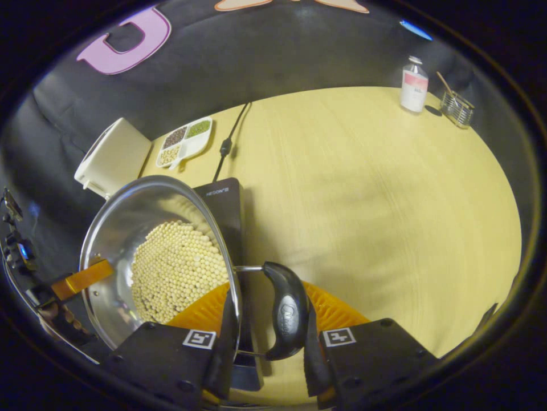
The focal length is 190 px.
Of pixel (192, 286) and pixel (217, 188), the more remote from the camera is pixel (217, 188).
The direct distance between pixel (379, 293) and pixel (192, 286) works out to 22.8 centimeters.
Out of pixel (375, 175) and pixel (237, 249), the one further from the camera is pixel (375, 175).
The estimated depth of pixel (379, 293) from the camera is 17.6 centimeters.
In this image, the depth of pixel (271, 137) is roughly 33.8 centimeters.
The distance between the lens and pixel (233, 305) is 10.0 centimeters.
